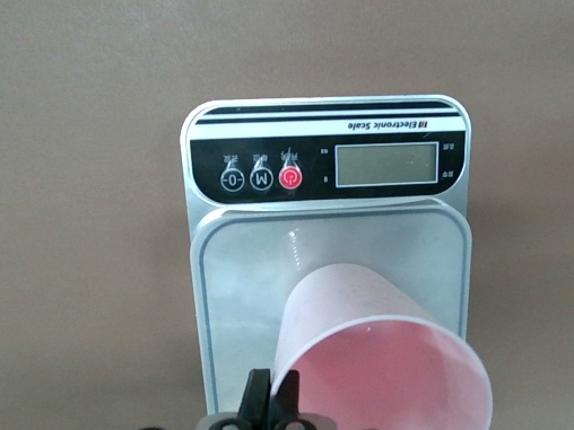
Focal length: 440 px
Input: Judging from the image, how far is the point at x=219, y=198 from the pink cup located at x=381, y=368? Tell me briefly.
Output: approx 11.9 cm
Input: i need the depth for the pink cup located at x=381, y=368
Tell me briefly.
Output: About 21.5 cm from the camera.
Input: If I'm looking through this camera, how far away is the point at x=92, y=231? Tell me briefly.
Output: Looks like 24.2 cm.
